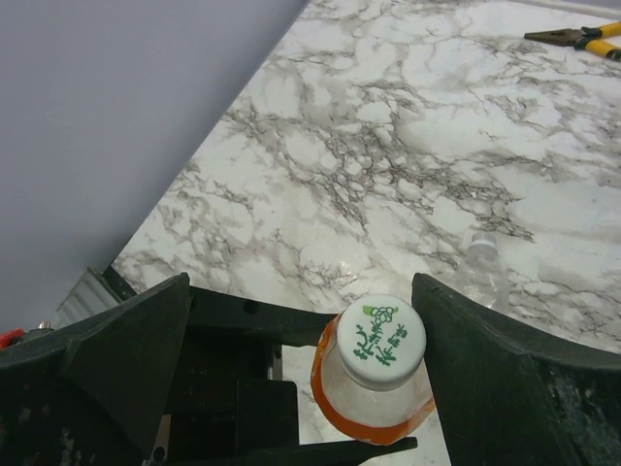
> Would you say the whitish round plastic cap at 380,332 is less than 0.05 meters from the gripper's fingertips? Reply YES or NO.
YES
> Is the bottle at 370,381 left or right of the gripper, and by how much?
24 millimeters right
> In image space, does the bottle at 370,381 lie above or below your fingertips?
below
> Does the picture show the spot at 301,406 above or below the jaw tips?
below
